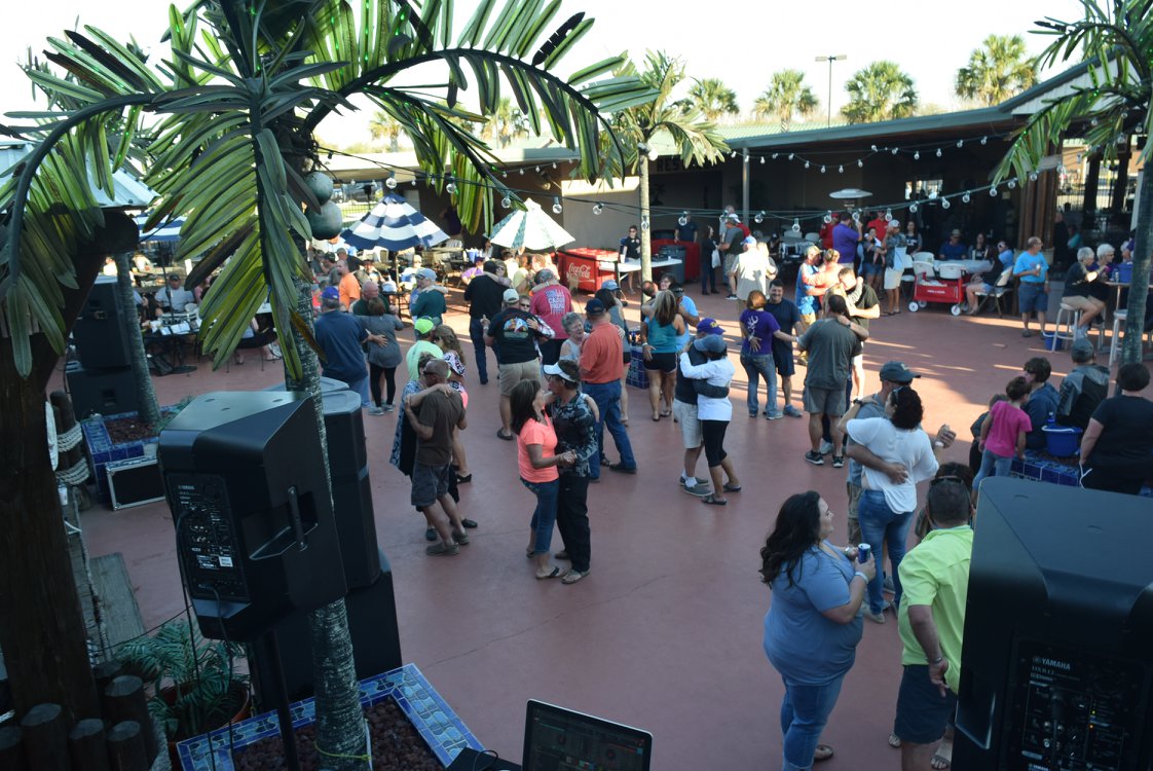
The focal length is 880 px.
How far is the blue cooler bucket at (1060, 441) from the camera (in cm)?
687.9
